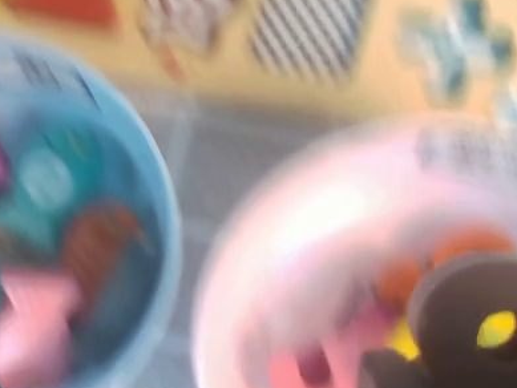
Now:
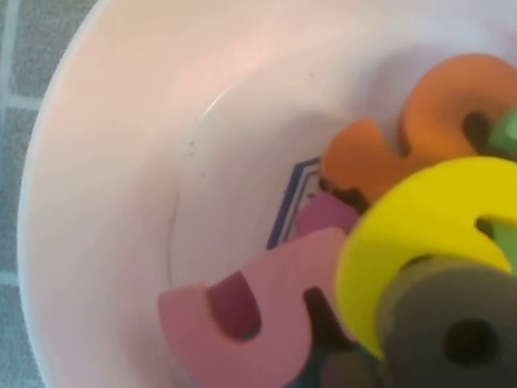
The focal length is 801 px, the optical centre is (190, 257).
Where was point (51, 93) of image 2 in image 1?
[221, 250]
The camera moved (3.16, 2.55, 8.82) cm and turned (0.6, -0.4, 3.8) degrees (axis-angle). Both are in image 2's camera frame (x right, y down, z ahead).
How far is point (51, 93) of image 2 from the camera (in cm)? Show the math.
Same point in image 1: (221, 250)
Lens distortion: small
With the camera's turn undone = (221, 250) rotated by (-0.6, 0.4, -3.8) degrees = (226, 256)
Parallax in x = 226 - 51 = 175 px
Pixels from centre = 226 - 190 = 36 px
Depth = (focal length × move right - pixels from centre × move ahead) / parallax = (801 × 3.16 - 36 × 8.82) / 175 = (2531.16 - 317.52) / 175 = 2213.64 / 175 = 12.6 cm
